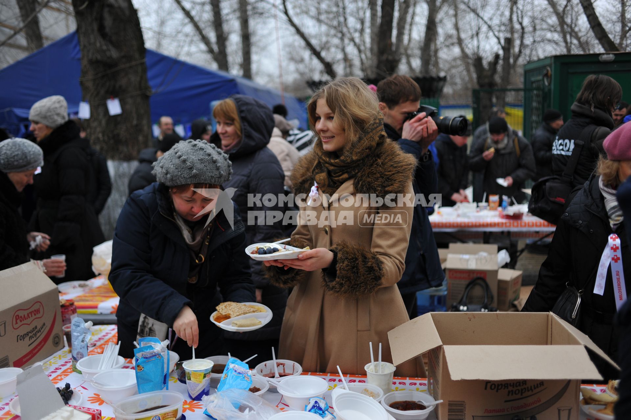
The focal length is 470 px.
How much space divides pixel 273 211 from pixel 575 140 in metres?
2.41

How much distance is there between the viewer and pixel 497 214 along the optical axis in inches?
220

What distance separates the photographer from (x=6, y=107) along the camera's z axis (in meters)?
10.2

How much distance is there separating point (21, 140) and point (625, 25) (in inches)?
170

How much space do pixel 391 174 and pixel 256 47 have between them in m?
19.4

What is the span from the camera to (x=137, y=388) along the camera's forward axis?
179 cm

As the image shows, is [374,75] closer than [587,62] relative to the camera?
No

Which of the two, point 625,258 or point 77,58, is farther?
point 77,58

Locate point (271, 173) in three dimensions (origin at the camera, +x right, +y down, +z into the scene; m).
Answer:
(-0.30, -0.25, 3.19)

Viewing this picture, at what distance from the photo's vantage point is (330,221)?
2162 mm

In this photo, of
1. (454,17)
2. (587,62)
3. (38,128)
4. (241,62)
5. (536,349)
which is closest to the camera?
(536,349)

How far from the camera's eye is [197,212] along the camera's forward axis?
7.14 feet

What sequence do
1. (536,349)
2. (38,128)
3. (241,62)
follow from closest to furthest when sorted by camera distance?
(536,349) → (38,128) → (241,62)

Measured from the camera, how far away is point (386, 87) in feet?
9.14

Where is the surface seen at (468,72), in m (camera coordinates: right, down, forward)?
(4.67, -4.17, 14.18)

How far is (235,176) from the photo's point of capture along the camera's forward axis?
3221mm

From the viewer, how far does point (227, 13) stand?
1057 centimetres

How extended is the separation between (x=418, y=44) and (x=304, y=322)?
1614cm

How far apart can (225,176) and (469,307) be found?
2752mm

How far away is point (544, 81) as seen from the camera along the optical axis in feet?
24.4

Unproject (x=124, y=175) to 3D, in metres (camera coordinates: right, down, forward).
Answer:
(-2.45, -0.44, 5.99)

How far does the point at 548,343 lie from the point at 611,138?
920 mm

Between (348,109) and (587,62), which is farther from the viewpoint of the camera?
(587,62)
